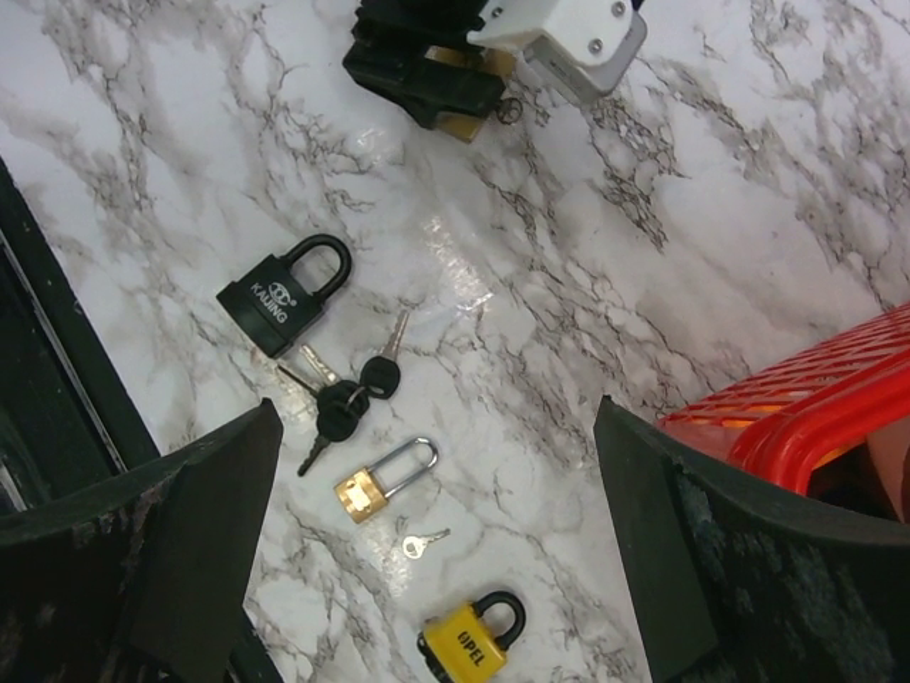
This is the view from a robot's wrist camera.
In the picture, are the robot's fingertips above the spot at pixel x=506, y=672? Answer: Yep.
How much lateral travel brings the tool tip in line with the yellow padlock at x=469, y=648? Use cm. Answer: Right: 1.3cm.
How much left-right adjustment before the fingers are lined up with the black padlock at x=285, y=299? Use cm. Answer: Left: 10.7cm.
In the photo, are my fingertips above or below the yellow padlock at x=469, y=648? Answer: Above.
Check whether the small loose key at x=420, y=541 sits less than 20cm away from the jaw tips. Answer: Nope.
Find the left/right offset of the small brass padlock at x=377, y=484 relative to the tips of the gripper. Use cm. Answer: Left: 4.8cm.
